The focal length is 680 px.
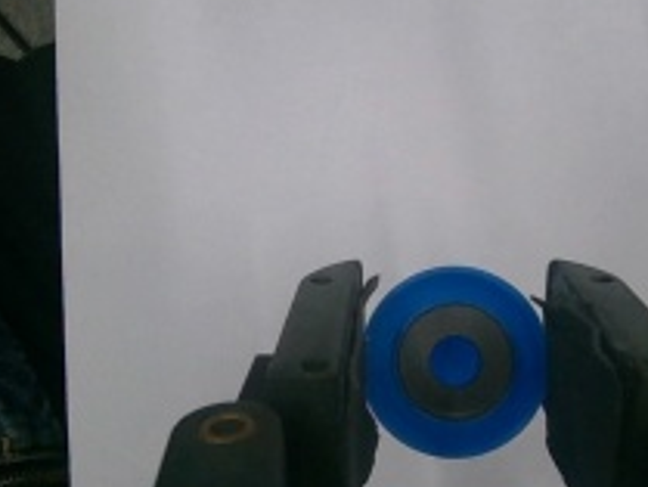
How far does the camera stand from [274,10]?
0.176 m

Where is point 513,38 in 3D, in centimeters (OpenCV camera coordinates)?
(4.8, -5.1, 16.7)

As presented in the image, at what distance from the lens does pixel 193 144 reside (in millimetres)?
172

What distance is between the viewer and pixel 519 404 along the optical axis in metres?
0.086

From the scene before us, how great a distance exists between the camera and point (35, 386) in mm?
251

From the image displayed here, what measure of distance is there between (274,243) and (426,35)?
0.064 meters

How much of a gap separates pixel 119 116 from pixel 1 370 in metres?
0.117

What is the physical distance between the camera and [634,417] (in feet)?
0.216

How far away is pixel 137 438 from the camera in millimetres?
160

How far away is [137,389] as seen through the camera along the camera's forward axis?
0.162m

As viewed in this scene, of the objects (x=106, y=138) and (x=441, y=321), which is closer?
(x=441, y=321)

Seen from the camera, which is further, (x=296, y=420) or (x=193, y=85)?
(x=193, y=85)

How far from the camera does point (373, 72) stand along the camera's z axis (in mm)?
169

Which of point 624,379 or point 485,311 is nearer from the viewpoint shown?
point 624,379

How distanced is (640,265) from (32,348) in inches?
8.46

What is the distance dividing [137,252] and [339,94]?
6.3 centimetres

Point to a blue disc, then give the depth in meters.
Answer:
[454,364], 0.088 meters

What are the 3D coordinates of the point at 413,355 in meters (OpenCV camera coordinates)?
(0.012, 0.015, 0.088)
